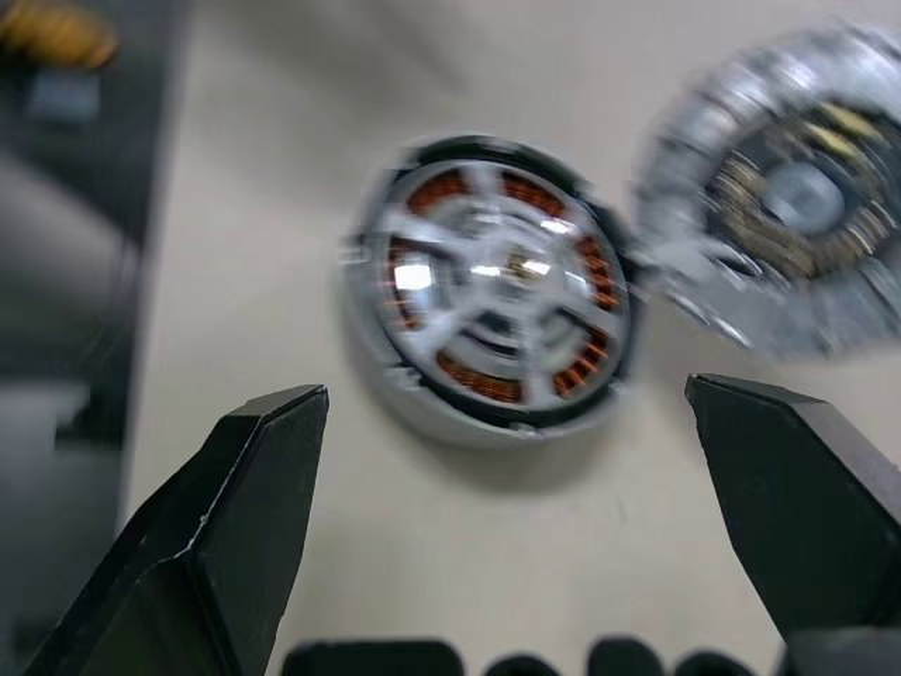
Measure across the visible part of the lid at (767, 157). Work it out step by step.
Actual size: about 8.4 cm
Opposite edges: (767, 47), (767, 351)
Apparent size = 351 - 47 = 304 px
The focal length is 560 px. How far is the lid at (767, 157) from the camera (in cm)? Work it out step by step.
Depth = focal length * actual size / apparent size = 560 * 8.4 / 304 = 15.5 cm
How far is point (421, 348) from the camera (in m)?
0.154
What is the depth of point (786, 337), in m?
0.150
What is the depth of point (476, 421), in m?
0.150
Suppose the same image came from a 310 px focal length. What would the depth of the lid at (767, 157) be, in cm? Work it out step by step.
Depth = focal length * actual size / apparent size = 310 * 8.4 / 304 = 8.6 cm
